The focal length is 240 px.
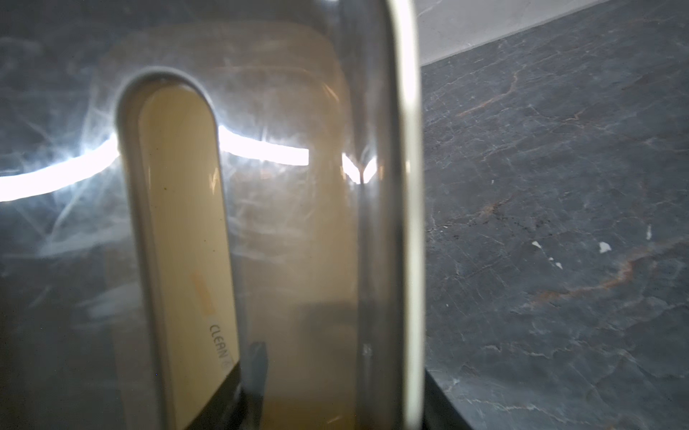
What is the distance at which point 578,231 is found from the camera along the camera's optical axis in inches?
9.32

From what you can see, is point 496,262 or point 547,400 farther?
point 496,262

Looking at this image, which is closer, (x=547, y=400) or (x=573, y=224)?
(x=547, y=400)

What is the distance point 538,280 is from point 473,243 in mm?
63

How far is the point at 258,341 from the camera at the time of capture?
6.4 cm

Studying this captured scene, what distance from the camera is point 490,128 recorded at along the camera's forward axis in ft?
1.11

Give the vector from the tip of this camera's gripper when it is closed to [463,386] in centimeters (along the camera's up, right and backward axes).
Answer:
(-9.2, 11.7, -12.0)

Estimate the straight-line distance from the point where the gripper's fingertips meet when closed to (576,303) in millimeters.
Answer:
244

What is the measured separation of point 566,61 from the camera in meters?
0.34

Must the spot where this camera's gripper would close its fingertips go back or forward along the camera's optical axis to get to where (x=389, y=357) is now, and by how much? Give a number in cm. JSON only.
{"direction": "back", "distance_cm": 2.3}

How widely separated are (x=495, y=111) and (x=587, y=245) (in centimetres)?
20.7

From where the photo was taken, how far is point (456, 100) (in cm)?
39.3

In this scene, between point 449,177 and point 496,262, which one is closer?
point 496,262

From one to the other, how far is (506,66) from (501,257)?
0.31 m

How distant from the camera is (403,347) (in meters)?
0.07

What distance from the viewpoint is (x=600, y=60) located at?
31.9cm

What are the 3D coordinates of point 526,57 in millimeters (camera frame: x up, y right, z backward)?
(229, 303, -375)

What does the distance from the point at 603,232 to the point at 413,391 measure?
11.23 inches

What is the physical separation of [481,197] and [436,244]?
7.7 cm

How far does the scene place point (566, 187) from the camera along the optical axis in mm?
261

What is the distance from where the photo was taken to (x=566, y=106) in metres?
0.31

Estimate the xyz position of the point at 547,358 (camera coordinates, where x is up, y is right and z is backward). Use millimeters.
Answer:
(-112, 180, -202)

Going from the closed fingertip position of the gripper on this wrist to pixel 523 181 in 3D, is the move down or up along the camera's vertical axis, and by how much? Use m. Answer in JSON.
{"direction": "up", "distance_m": 0.088}

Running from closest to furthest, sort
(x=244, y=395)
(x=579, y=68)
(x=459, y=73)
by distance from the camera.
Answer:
(x=244, y=395) → (x=579, y=68) → (x=459, y=73)

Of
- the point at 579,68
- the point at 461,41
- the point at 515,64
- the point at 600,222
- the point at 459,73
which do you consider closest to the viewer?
the point at 600,222

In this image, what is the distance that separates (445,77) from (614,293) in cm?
37.5

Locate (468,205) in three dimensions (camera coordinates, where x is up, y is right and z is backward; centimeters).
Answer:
(1.2, 16.8, -29.7)
